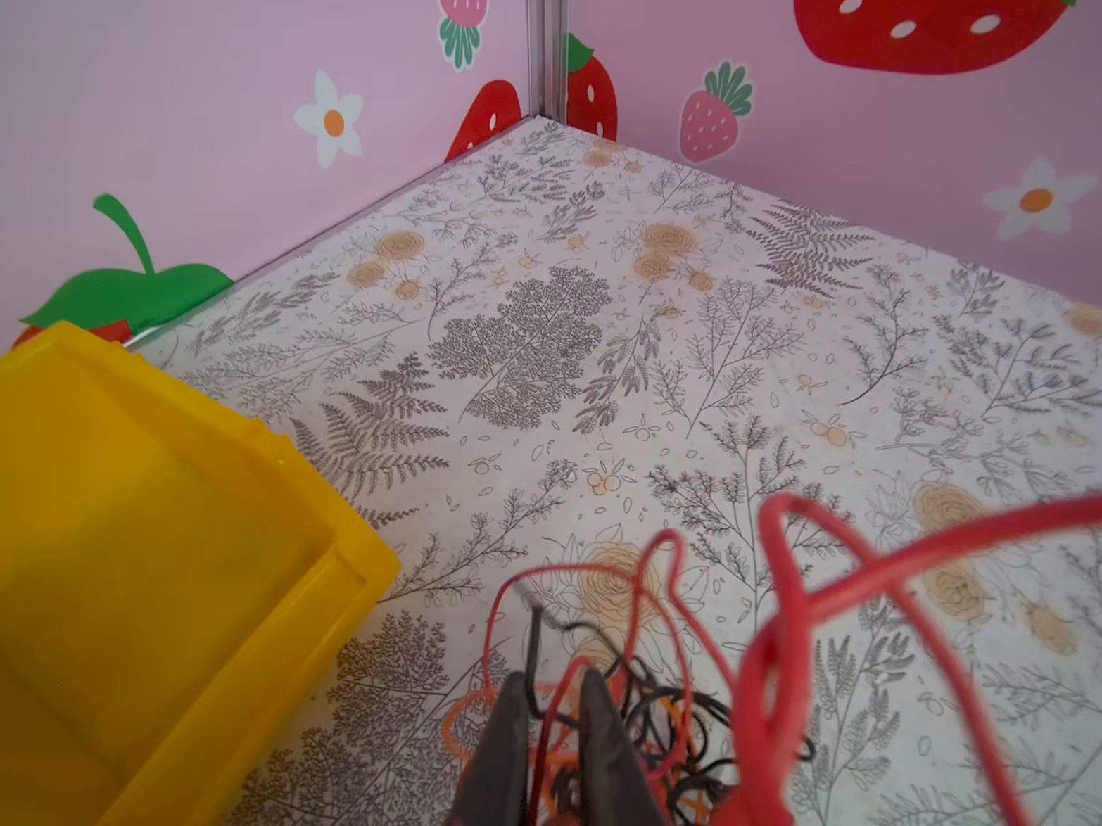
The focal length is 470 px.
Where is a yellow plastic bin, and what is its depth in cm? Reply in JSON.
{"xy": [141, 572], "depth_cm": 22.3}
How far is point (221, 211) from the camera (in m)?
0.356
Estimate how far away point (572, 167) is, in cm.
46.3
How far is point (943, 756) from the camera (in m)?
0.187
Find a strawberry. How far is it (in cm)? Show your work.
Location: (709, 129)
Edge pixels: (687, 100), (738, 123)
Apparent size = sqrt((738 - 687)**2 + (123 - 100)**2) = 56 px
Real size ~ 5.8 cm
Distance from the camera = focal length * real size / apparent size = 470 * 5.8 / 56 = 48.7 cm
